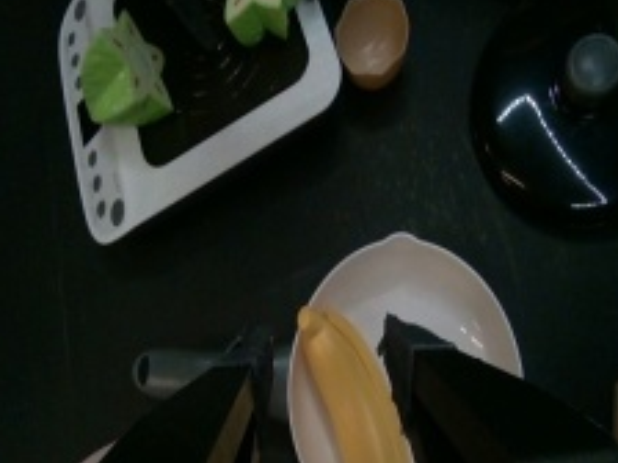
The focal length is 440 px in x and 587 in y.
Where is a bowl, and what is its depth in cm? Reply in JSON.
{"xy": [373, 26], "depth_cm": 27.3}
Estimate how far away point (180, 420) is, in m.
0.089
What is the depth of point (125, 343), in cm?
29.4
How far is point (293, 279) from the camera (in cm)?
27.8
